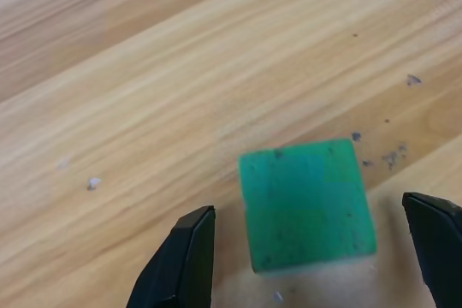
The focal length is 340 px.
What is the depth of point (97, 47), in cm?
18.0
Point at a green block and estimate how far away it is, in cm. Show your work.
Position in the image: (304, 195)
Edge pixels: (246, 215), (364, 195)
Size in pixels = sqrt((364 - 246)**2 + (215 - 195)**2) = 120 px
Physical size ~ 3.9 cm
Depth = focal length * physical size / size in pixels = 340 * 3.9 / 120 = 11.1 cm
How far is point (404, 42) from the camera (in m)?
0.17
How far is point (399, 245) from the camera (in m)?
0.14
